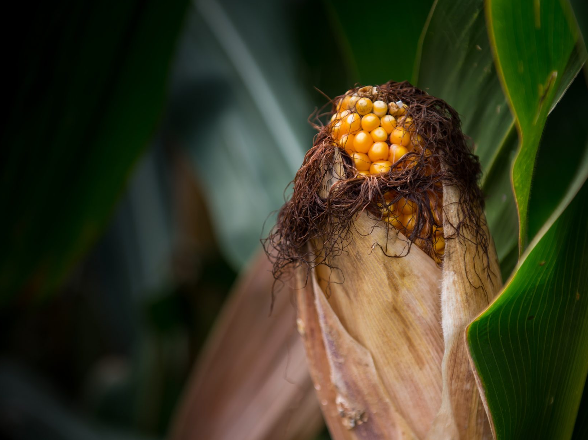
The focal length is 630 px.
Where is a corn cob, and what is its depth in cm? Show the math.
Position in the image: (384, 155)
Edges: (351, 90), (441, 262)
Span in the image = √((441 - 351)² + (262 - 90)²) = 194 px
Physical span ≈ 5.2 cm
Depth = focal length · physical span / span in the image = 630 · 5.2 / 194 = 16.9 cm
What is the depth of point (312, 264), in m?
0.179
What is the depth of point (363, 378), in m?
0.176
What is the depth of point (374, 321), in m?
0.175
